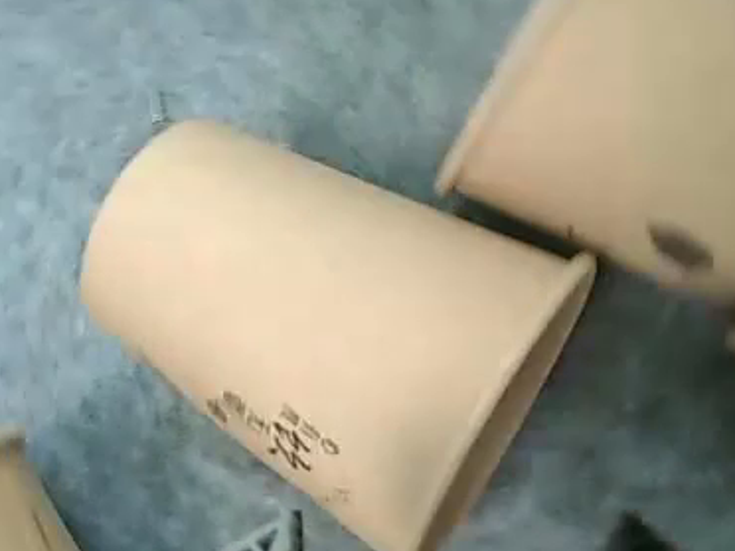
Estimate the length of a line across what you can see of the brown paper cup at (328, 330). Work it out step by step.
Actual span ≈ 9.6 cm
Edge pixels: (103, 210), (516, 430)
Span in the image = √((516 - 103)² + (430 - 210)²) = 468 px
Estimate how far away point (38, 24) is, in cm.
22.1
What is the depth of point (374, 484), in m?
0.148
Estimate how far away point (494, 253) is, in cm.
15.0
